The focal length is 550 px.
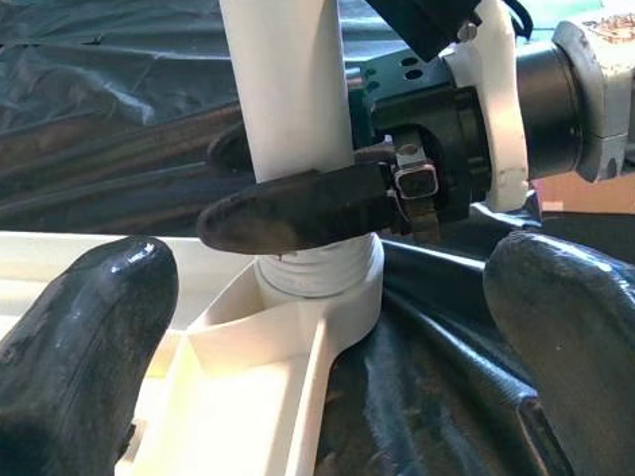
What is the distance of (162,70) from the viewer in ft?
1.634

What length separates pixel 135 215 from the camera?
33.3cm

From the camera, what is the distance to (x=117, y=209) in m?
0.340

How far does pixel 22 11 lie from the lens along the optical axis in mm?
763

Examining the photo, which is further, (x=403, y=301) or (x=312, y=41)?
(x=403, y=301)

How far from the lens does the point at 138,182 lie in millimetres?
360

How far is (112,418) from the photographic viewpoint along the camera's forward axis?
7.2 centimetres

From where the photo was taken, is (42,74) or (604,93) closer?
(604,93)

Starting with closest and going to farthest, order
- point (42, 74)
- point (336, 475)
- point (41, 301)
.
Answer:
point (41, 301), point (336, 475), point (42, 74)

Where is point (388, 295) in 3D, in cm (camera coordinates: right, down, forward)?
(3.2, 2.6, 24.7)

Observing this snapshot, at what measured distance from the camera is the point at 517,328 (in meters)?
0.097

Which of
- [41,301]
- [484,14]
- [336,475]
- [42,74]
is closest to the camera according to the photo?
[41,301]

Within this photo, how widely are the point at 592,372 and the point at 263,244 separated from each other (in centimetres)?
11.8

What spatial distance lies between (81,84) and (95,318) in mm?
503

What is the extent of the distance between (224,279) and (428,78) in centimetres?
12.4

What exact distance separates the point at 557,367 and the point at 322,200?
0.097 meters

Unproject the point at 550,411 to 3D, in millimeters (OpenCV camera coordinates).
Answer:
(36, 27, 87)

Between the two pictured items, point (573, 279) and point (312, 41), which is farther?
point (312, 41)

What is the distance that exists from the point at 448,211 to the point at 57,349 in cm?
13.9

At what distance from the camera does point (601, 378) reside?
0.240 ft

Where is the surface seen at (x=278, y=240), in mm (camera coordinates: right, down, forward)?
(-13, 1, 176)

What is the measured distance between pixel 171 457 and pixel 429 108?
14.6 cm

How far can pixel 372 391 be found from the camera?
21.6 cm
